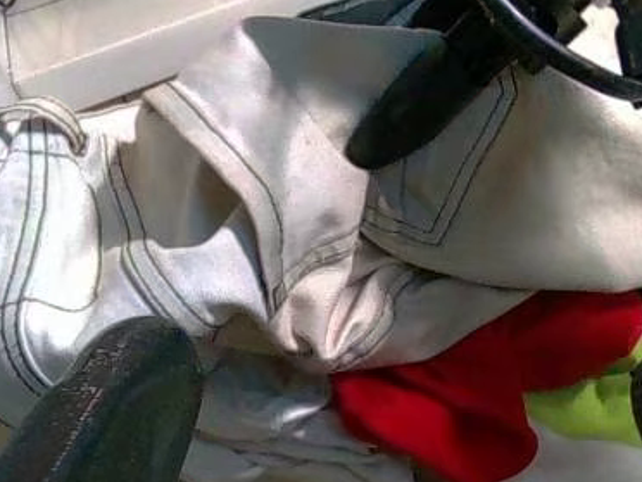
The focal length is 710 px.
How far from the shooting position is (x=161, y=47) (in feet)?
2.074

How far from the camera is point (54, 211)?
27.3cm

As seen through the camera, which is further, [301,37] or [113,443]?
[301,37]

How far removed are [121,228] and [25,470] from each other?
22.3 centimetres

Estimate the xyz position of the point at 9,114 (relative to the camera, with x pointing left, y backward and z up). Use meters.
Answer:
(0.129, -0.304, 0.052)

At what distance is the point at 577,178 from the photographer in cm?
29.7

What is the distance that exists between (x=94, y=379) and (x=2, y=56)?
1.701ft

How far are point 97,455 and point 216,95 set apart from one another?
200 mm

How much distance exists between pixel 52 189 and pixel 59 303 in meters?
0.059

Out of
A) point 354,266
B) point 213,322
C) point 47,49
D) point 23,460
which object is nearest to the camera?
point 23,460

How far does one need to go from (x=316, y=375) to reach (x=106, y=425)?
227mm

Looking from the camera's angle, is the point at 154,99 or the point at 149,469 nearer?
the point at 149,469

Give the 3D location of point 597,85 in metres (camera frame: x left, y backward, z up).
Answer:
(-0.071, -0.181, 0.040)

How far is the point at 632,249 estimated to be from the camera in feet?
0.974

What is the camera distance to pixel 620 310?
293 mm

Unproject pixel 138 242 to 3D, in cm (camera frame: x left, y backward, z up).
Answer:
(6.6, -25.9, -0.1)

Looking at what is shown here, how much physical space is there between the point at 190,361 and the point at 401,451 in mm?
210

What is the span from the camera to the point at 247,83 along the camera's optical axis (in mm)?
258

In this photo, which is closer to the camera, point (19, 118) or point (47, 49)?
point (19, 118)

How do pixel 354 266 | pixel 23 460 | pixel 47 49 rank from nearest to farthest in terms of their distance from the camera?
pixel 23 460, pixel 354 266, pixel 47 49

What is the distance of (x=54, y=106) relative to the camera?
31.1cm

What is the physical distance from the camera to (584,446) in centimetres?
28.6

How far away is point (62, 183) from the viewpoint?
0.286 m
